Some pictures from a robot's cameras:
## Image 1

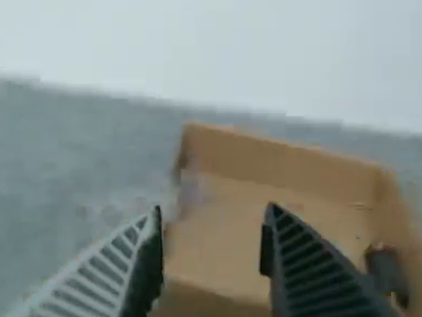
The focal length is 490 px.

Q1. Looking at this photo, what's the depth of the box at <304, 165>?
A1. 345 millimetres

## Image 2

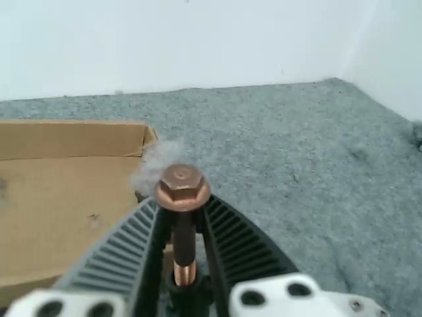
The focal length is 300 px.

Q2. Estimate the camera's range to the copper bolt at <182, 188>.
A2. 111 millimetres

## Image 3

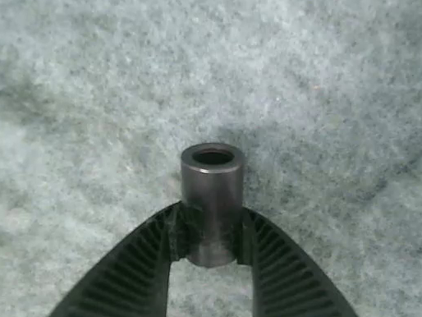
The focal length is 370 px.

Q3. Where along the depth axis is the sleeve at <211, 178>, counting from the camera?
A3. 104 millimetres

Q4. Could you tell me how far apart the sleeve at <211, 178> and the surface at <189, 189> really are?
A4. 9 millimetres

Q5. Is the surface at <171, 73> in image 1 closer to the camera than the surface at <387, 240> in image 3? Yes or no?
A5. no

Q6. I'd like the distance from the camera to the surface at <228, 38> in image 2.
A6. 438 millimetres

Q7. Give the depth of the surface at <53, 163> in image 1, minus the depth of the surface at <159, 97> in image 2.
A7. -84 millimetres

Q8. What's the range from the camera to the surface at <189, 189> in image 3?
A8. 109 millimetres

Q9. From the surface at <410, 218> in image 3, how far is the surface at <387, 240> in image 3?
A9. 11 millimetres

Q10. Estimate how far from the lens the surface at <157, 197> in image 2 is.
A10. 117 millimetres

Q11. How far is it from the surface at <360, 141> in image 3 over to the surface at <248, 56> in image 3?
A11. 48 millimetres

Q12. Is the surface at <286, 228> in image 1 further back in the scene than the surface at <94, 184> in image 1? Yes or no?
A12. no

